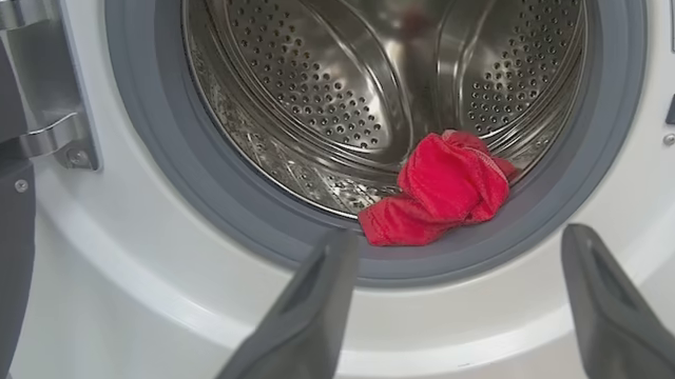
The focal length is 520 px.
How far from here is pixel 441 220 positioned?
399 mm

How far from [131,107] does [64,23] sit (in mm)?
59

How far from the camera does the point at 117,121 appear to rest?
37.6cm

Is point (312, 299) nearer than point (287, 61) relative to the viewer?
Yes

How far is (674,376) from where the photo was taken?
0.059 m

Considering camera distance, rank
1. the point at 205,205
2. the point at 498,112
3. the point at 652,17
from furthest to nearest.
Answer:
the point at 498,112 → the point at 205,205 → the point at 652,17

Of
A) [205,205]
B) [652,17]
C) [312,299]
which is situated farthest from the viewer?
[205,205]

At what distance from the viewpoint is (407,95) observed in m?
0.711

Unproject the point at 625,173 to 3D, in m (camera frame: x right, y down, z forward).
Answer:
(0.206, -0.011, 0.334)

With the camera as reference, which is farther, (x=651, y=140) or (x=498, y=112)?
(x=498, y=112)

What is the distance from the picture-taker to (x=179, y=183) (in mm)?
388

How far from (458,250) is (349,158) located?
0.402 metres

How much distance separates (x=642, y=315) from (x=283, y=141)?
695 mm

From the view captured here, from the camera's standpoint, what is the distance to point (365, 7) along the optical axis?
665mm

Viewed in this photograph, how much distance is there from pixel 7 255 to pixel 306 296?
308 mm

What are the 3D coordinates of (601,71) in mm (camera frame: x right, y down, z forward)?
(170, -78, 306)

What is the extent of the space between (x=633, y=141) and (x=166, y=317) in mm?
372

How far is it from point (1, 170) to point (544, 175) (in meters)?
0.342

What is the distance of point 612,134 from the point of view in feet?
1.047

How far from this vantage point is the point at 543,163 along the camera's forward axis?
37.2 centimetres

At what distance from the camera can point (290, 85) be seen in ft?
2.421

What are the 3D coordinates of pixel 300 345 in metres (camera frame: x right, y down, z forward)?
(-0.005, 0.024, 0.082)
